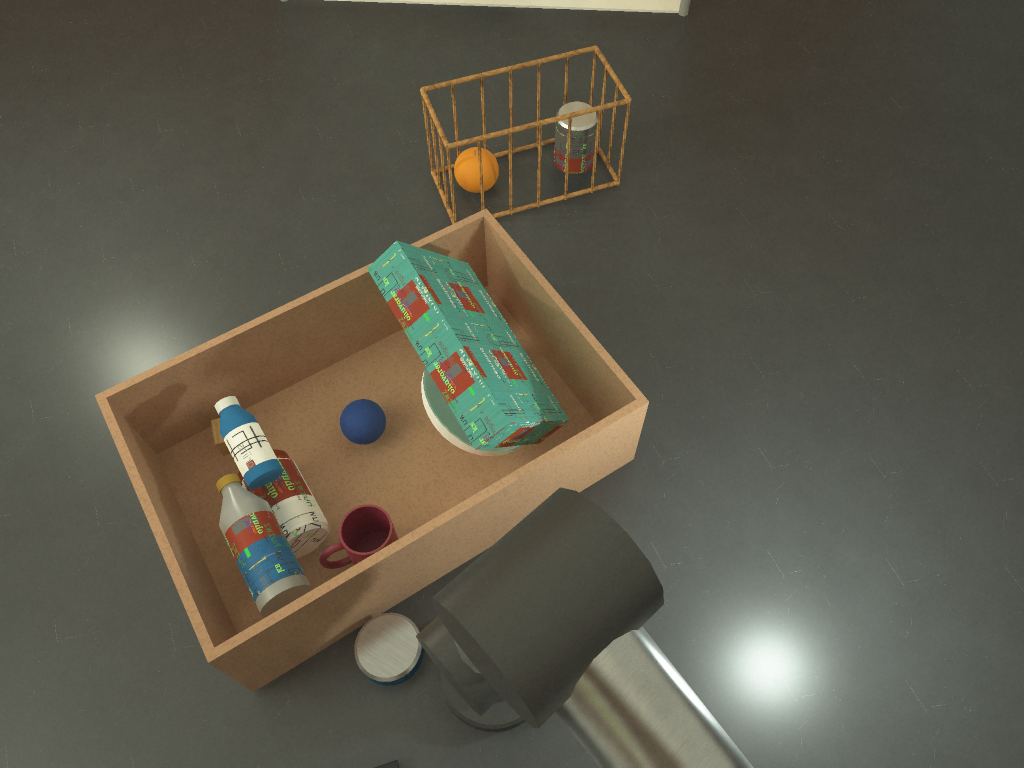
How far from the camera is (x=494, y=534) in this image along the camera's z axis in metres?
1.076

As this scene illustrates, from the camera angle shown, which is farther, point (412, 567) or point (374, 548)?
point (374, 548)

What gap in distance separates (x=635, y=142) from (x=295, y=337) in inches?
29.94

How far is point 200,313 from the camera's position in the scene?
1319 mm

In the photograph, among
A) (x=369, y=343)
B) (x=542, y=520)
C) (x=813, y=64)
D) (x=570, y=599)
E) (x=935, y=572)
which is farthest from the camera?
(x=813, y=64)

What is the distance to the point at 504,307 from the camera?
131.4 centimetres

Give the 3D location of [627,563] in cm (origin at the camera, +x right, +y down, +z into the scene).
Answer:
(7.3, 11.4, 50.7)

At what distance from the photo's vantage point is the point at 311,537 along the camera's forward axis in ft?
3.490

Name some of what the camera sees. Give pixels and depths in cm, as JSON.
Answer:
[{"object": "bottle", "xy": [247, 444], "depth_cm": 103.5}, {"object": "mug", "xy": [361, 535], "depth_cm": 110.0}]

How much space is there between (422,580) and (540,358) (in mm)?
400

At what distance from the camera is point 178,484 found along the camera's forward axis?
1.157 meters

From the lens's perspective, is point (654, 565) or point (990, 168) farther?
point (990, 168)

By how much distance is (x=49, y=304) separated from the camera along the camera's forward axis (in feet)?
4.371

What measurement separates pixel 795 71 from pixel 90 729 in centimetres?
164.7

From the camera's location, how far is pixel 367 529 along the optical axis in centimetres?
109.7

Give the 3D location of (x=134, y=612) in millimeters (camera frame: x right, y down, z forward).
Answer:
(-503, 305, 1065)

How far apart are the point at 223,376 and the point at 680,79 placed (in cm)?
106.9

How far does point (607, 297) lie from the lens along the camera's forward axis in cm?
132.6
